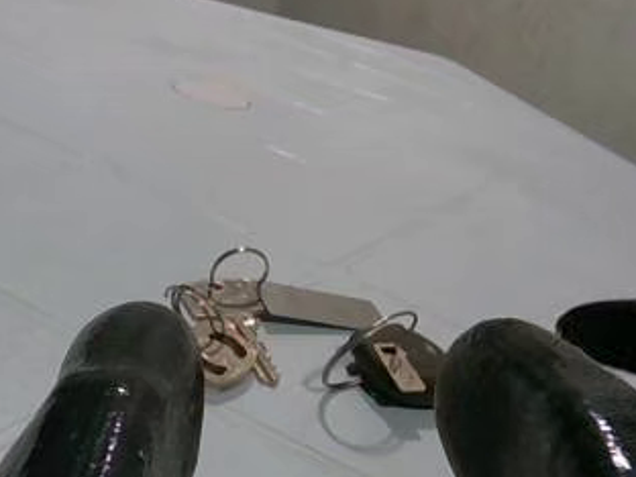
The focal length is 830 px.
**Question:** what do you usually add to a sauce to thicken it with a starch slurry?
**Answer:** cornstarch mixed with cold water

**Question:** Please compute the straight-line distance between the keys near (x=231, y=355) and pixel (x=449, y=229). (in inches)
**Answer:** 7.8

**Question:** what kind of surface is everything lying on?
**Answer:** a smooth, whitish flat surface

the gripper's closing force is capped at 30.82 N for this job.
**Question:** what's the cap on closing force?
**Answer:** 30.82 N

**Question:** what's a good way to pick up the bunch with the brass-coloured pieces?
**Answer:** pinch the metal ring gently

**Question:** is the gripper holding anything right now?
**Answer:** it doesn't look like it's holding anything, the fingers are open.

